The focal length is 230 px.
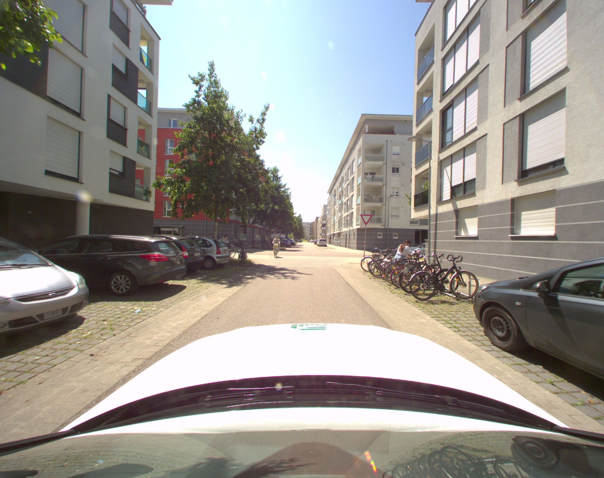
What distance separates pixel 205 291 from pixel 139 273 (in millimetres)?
1695

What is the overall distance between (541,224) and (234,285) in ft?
32.8

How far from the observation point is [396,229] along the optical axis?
99.4 feet

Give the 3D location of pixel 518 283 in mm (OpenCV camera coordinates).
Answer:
(2760, 583, 2938)

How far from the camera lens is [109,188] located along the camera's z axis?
486 inches

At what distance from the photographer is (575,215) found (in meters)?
6.11

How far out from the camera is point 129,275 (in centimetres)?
566

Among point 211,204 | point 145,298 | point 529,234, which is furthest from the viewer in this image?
point 211,204

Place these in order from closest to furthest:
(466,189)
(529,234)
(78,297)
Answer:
(78,297) < (529,234) < (466,189)

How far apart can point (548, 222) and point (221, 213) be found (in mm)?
15796

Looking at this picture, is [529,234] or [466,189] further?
[466,189]

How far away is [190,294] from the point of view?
6113 mm

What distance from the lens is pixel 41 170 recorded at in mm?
8663

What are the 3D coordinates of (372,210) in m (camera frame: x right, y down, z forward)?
(10.01, -3.97, 33.94)

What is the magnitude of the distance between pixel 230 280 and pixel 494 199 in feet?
34.8

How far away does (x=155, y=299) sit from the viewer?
17.9ft

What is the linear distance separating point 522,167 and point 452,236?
4.19 metres

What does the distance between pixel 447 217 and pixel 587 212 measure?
19.5ft

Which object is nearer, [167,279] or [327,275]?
[167,279]

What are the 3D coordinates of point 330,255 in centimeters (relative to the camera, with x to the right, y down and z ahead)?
(227, 169, 2124)

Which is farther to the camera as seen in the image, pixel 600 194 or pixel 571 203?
pixel 571 203

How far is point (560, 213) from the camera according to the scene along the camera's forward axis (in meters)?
6.49

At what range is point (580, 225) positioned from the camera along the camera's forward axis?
598 centimetres
